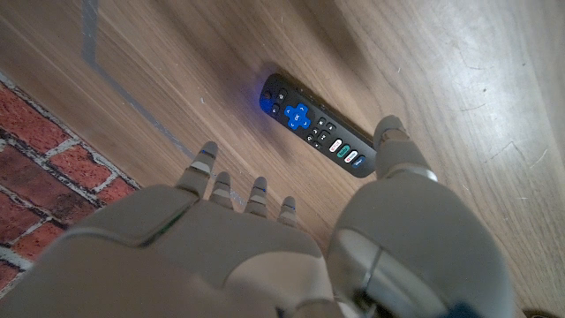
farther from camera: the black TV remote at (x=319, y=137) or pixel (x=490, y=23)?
The black TV remote at (x=319, y=137)
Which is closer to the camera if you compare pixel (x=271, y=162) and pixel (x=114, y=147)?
Pixel (x=271, y=162)
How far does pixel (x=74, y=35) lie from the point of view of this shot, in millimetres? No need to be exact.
262 millimeters
